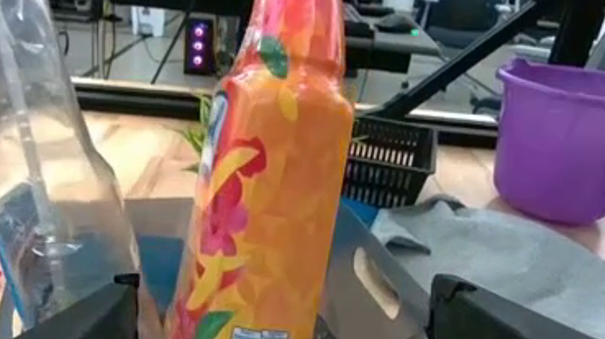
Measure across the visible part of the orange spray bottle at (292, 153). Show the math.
Physical span ≈ 5.5 cm
Edges: (206, 135), (344, 165)
Span in pixels = √((344 − 206)² + (165 − 135)²) = 141 px
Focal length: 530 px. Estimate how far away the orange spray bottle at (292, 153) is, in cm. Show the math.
Depth = focal length × physical span / span in pixels = 530 × 5.5 / 141 = 20.7 cm
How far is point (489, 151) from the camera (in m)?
0.71
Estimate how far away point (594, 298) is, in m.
0.39
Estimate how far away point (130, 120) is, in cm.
71.1
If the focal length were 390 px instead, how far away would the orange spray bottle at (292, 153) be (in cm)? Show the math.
Depth = focal length × physical span / span in pixels = 390 × 5.5 / 141 = 15.2 cm
